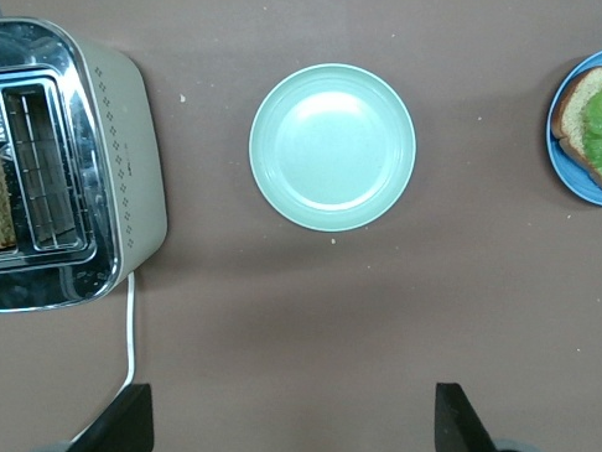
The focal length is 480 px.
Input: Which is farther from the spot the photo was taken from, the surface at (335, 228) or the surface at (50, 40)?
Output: the surface at (335, 228)
